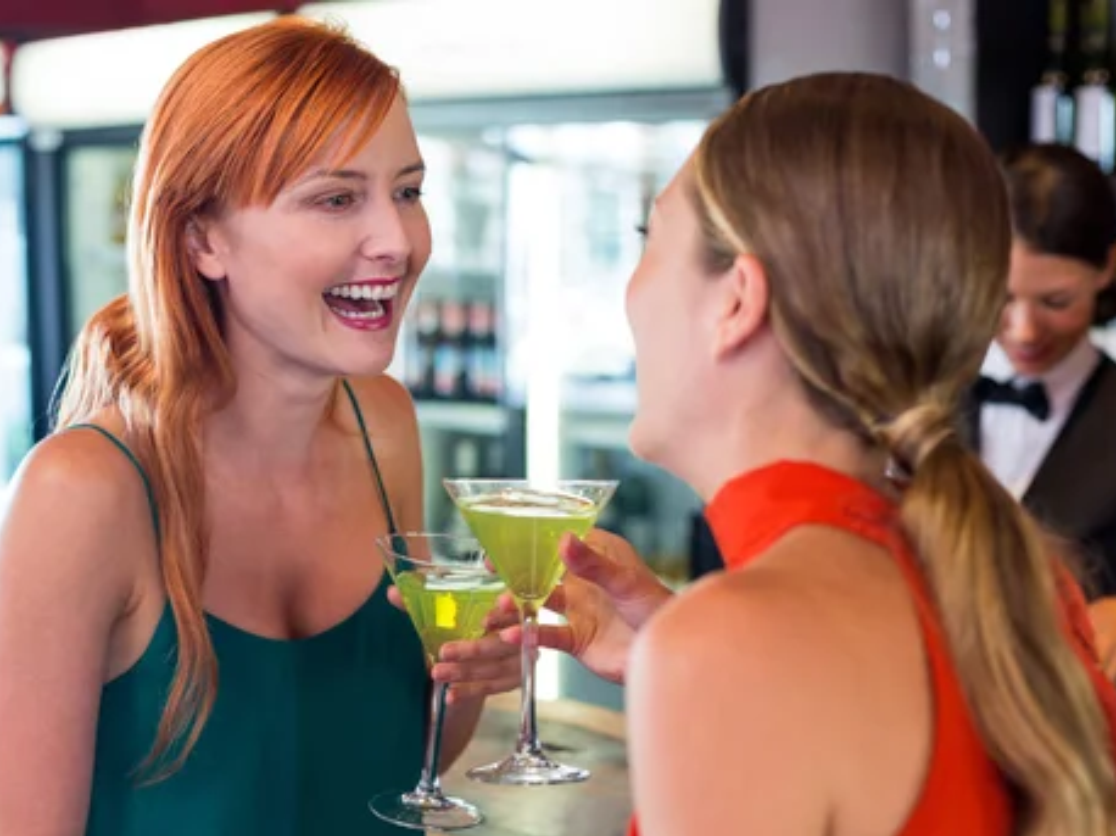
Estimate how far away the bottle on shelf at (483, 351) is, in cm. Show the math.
Edges: (482, 301), (484, 400)
Actual size ≈ 29.7 cm
Size in the image = √((484 − 482)² + (400 − 301)²) = 99 px
Focal length ≈ 1770 px
Distance = focal length × actual size / size in the image = 1770 × 29.7 / 99 = 531.0 cm
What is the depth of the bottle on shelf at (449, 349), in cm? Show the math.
Edges: (453, 299), (447, 398)
Actual size ≈ 29.6 cm
Size in the image = √((453 − 447)² + (398 − 299)²) = 99 px
Distance = focal length × actual size / size in the image = 1770 × 29.6 / 99 = 529.2 cm
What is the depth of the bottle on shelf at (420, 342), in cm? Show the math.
Edges: (426, 297), (417, 398)
Actual size ≈ 30.3 cm
Size in the image = √((426 − 417)² + (398 − 297)²) = 101 px
Distance = focal length × actual size / size in the image = 1770 × 30.3 / 101 = 531.0 cm
